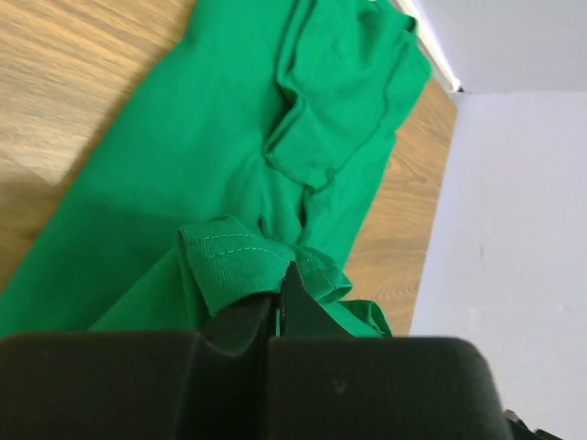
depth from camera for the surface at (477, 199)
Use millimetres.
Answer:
597
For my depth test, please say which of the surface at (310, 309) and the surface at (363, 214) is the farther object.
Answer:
surface at (363, 214)
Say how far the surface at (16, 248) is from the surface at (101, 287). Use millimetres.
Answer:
39
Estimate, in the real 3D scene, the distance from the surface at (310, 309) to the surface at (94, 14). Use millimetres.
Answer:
161
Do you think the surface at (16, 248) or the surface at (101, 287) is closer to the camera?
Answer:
surface at (16, 248)
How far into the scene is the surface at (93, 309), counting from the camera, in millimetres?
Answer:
172
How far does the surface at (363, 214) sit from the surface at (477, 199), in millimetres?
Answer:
329
